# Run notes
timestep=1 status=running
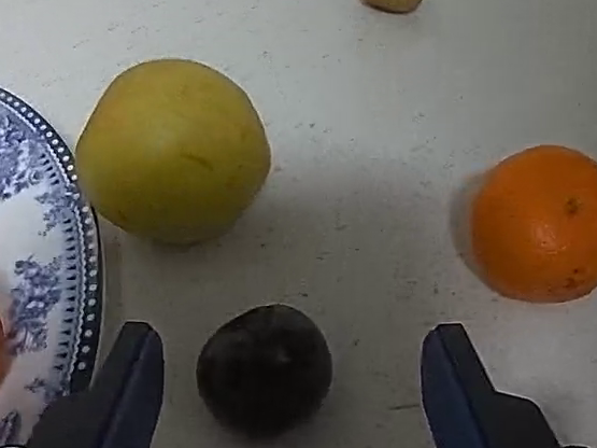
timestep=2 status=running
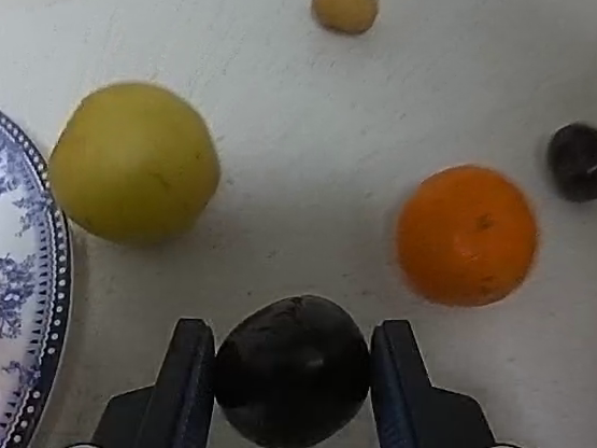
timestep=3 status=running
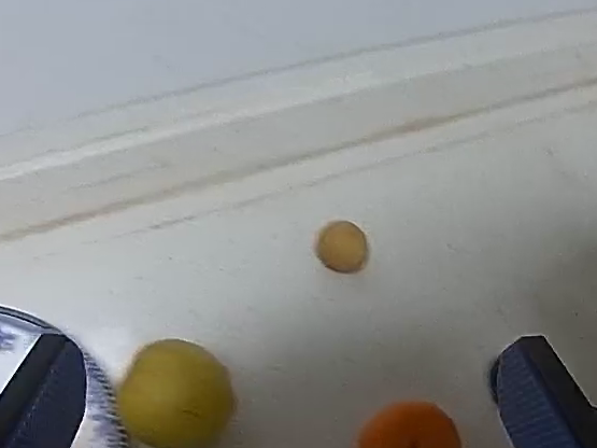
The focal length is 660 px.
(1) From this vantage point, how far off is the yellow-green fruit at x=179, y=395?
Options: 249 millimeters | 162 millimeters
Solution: 249 millimeters
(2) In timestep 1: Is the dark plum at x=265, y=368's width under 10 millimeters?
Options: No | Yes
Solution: No
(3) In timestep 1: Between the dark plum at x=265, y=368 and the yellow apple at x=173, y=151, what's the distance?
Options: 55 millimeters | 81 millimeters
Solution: 55 millimeters
